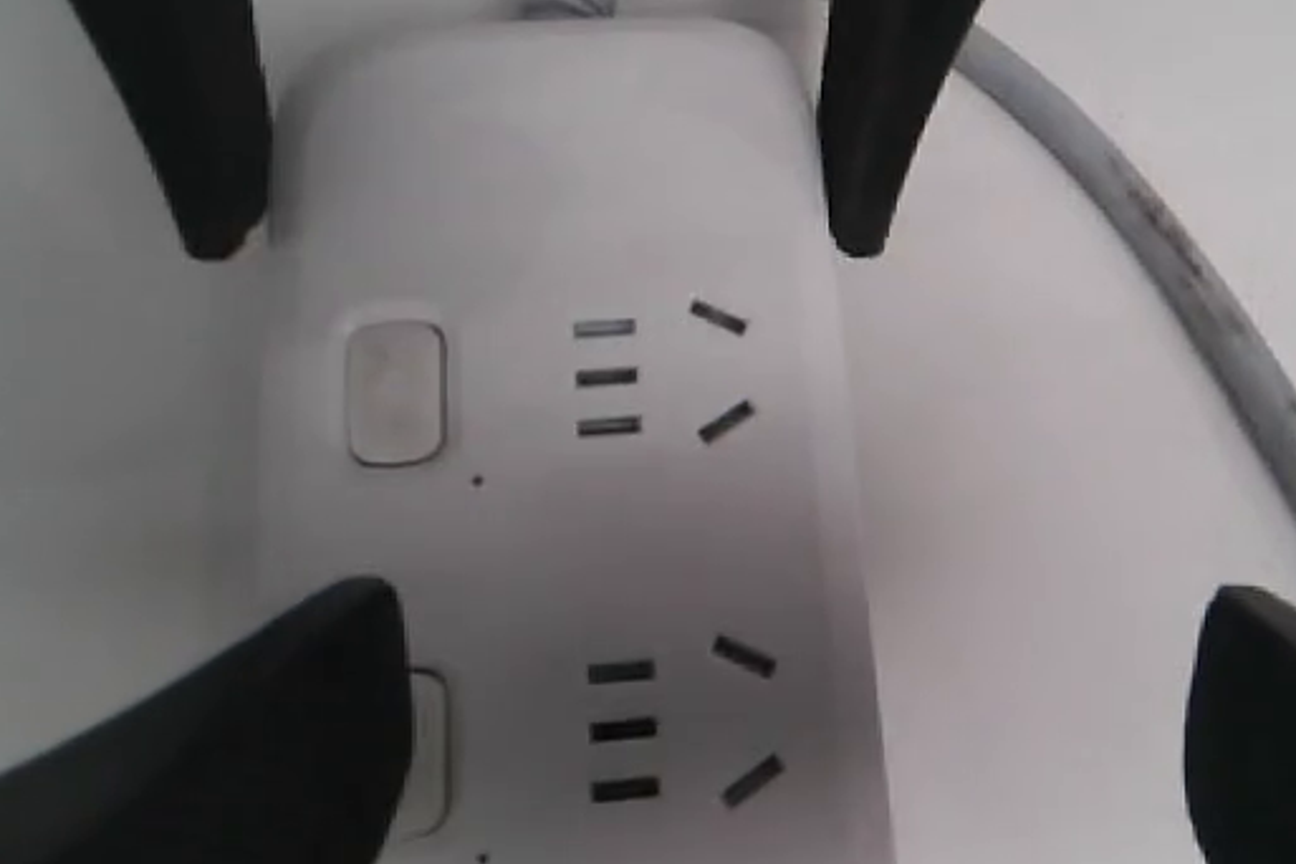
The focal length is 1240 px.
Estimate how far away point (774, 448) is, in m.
0.160
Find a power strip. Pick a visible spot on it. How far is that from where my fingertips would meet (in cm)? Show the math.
Where the fingertips would meet: at (803, 739), depth ~ 12.0 cm
Power strip: at (554, 413), depth ~ 15.9 cm
Ahead = object depth - fingertip depth = 15.9 - 12.0 = 3.9 cm
Right of the fingertips ~ -3.1 cm
Down from the fingertips ~ -3.1 cm
Straight-line distance = sqrt(ahead**2 + right**2 + down**2) = sqrt(3.9**2 + (-3.1)**2 + (-3.1)**2) = 5.9 cm
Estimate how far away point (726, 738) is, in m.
0.149
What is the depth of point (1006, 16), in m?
0.211
